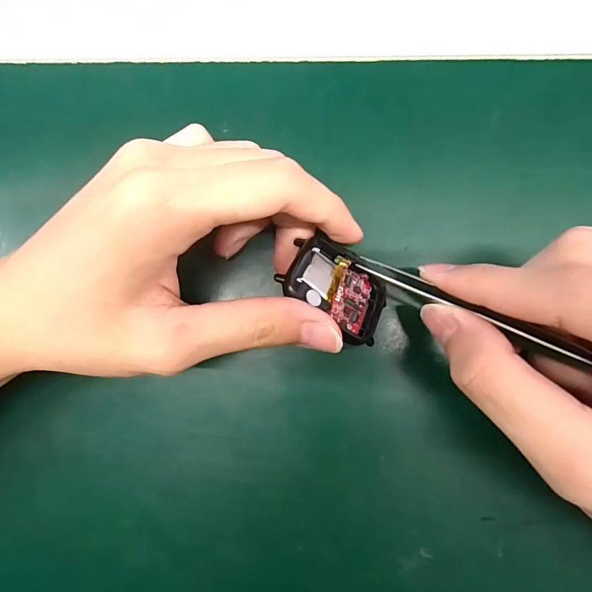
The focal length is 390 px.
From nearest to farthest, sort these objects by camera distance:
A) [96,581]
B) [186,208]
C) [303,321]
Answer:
[186,208]
[303,321]
[96,581]

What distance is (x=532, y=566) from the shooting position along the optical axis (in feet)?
0.592

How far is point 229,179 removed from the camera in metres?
0.127

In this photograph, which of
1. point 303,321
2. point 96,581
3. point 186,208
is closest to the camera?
point 186,208

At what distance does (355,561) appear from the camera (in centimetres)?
18.1

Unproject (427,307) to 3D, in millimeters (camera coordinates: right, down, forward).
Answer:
(50, 4, 161)

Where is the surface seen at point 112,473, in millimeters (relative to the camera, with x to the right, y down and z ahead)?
(-90, 86, 184)

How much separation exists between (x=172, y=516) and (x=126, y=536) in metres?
0.025

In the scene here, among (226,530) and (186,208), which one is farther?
(226,530)

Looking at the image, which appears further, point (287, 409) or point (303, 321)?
point (287, 409)

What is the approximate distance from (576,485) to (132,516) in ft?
0.578

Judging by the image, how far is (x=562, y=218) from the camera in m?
0.189

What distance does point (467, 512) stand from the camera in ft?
0.596

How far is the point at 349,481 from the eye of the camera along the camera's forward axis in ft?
0.599

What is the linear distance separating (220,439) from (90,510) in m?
0.074

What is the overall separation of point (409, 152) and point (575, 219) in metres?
0.077

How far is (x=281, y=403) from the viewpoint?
0.612ft

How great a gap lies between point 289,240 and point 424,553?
0.148 m

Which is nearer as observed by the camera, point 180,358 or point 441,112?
point 180,358

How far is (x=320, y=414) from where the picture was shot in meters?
0.187

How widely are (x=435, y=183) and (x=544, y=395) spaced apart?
102 millimetres

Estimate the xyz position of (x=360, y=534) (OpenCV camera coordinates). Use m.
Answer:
(0.027, 0.106, 0.182)

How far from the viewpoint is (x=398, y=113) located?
193mm
